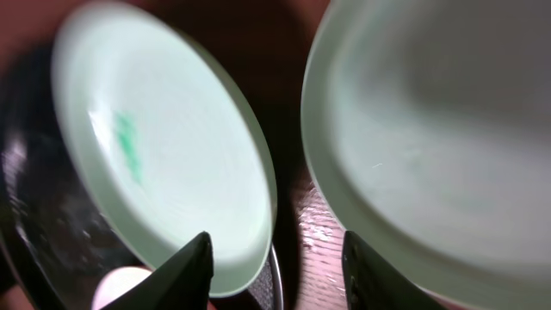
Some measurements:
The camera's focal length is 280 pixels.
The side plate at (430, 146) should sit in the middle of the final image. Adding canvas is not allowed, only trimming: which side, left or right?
left
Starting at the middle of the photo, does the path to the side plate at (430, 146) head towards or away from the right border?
towards
